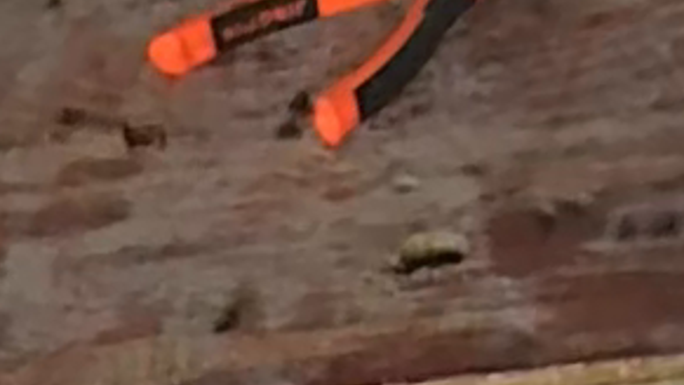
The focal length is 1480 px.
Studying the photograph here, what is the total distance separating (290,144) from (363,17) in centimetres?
9.7

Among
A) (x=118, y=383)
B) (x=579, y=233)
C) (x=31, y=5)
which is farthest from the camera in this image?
(x=31, y=5)

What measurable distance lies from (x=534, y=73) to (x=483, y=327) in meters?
0.154

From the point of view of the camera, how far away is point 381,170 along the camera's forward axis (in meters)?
0.489

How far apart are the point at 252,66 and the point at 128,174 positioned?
0.088 metres

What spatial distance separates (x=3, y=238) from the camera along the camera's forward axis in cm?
47.0

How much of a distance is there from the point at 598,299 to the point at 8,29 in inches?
12.41

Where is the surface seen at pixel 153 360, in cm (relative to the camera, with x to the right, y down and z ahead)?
(-5.3, 4.7, 41.2)

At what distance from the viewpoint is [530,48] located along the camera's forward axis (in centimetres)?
55.8

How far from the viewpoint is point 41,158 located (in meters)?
0.509

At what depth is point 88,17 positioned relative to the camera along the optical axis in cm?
62.6

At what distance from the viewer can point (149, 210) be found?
0.478 metres

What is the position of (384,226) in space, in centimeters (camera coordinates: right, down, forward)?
(1.3, 1.1, 46.1)

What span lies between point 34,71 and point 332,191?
166 millimetres

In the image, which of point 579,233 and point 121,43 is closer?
point 579,233

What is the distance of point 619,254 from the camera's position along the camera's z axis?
1.431 feet

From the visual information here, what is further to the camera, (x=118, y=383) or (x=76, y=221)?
(x=76, y=221)

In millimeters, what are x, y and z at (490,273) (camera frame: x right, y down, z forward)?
(43, 23, 431)

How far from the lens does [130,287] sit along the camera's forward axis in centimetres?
44.1

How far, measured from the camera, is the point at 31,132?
1.734 feet

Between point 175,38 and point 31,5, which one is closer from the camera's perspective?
point 175,38

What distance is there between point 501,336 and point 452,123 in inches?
4.80

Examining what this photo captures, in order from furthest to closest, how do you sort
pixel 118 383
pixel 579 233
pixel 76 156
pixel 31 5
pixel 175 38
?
pixel 31 5 → pixel 175 38 → pixel 76 156 → pixel 579 233 → pixel 118 383
